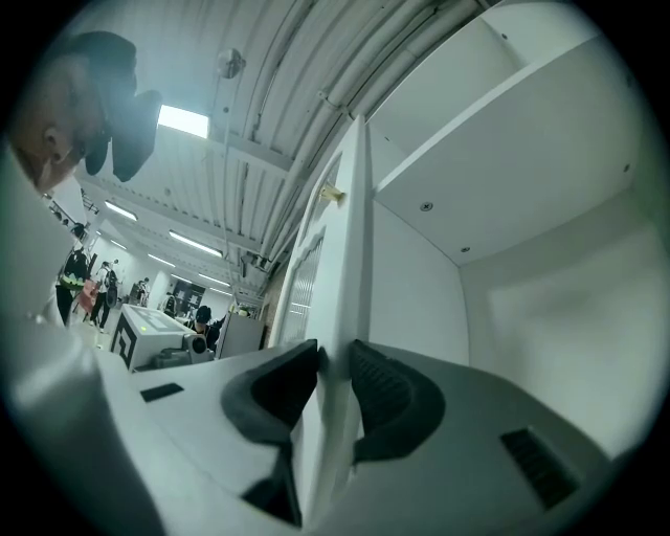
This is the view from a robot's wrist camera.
> How far away does point (426,190) sit from the point where this was shot? (in meters)
0.13 m
> Between point (258,169) and point (217,229), which is nearer the lens?
point (258,169)
> Estimate the distance from the camera to point (440,227). (in meters)
0.17 m
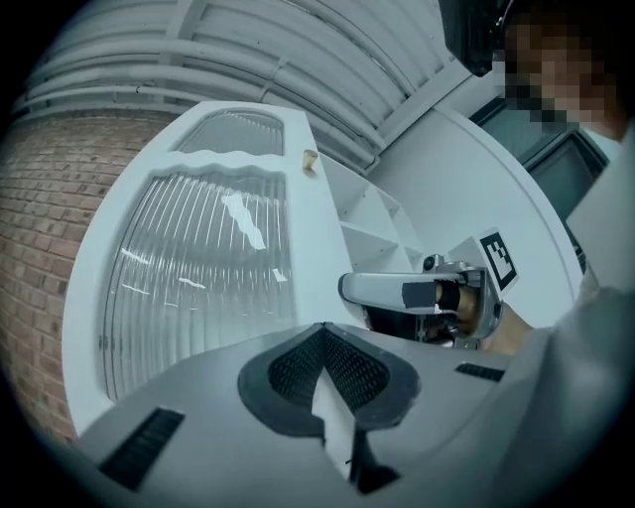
> How far away does point (354,280) sit from the point where this was shot? (in meters)
0.12 m
> Between point (403,129) and the small tan catch at (310,159), which is nearer the lens?
the small tan catch at (310,159)
> Estimate the distance from the camera to point (332,151). (in meters)
1.01 m
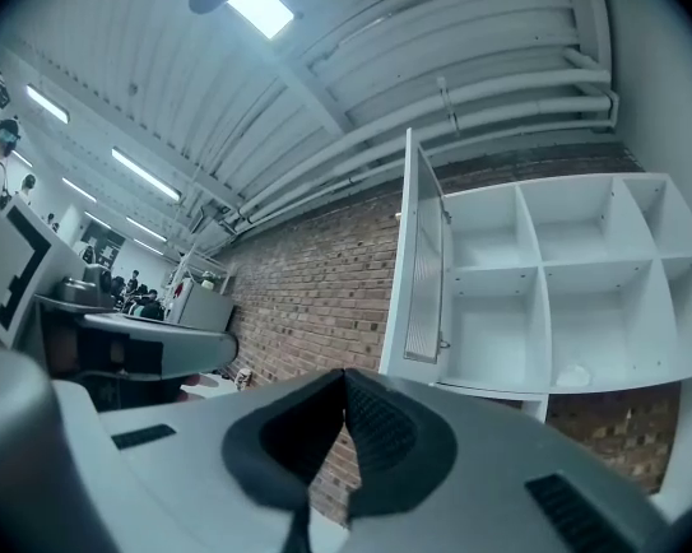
> How far away does point (203,194) sit from the point where this was shot? (in meters)
2.49 m
> Between point (212,187) and the door at (422,260), which is nearer the lens?
the door at (422,260)
> Estimate the distance from the camera to point (465,180). (in meters)
0.95 m
